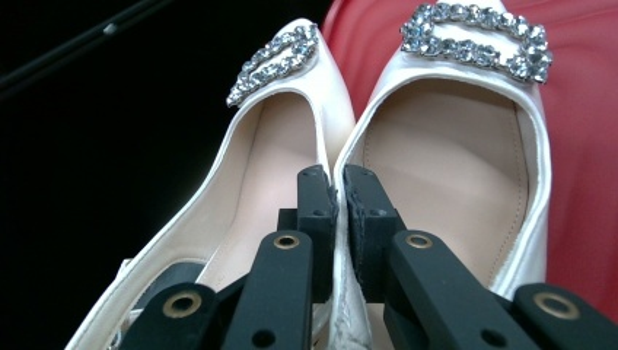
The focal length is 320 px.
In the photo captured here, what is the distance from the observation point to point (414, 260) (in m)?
0.07

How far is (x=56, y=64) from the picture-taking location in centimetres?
75.1

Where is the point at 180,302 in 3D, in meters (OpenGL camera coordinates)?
(-0.024, -0.024, -0.059)

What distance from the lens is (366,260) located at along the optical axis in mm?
82

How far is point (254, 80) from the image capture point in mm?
168

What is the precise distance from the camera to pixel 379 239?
8.0cm

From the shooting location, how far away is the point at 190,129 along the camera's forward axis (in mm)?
1094

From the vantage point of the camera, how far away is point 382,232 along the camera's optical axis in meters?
0.08

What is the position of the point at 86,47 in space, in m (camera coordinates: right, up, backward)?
(-0.559, 0.325, -0.795)

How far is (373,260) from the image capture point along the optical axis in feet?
0.27

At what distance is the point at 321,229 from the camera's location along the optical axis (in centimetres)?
8.0
